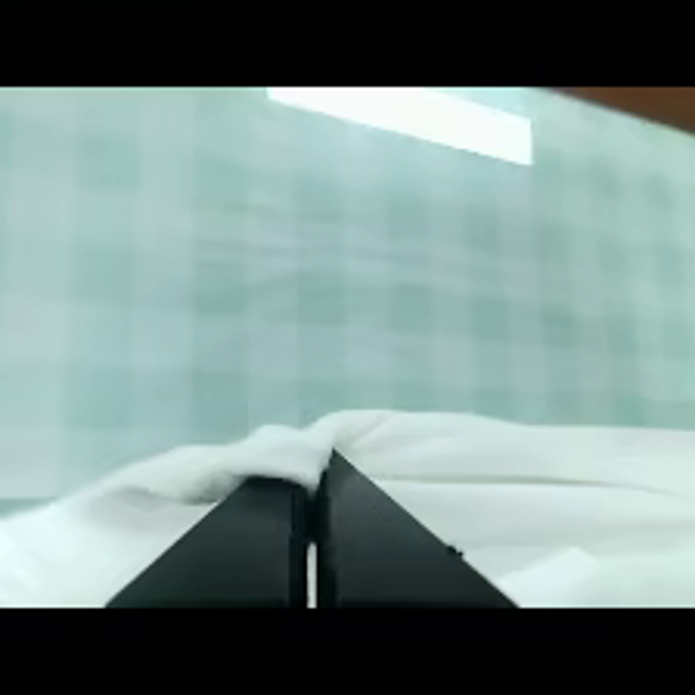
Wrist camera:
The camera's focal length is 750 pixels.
* **the point at (x=200, y=131) depth (from camera):** 52 cm
* **the point at (x=209, y=339) distance from lens:** 49 cm
* **measured depth of the point at (x=333, y=243):** 56 cm
* **the point at (x=553, y=296) range from camera:** 65 cm
* **farther one between the point at (x=587, y=218) and the point at (x=60, y=206):** the point at (x=587, y=218)
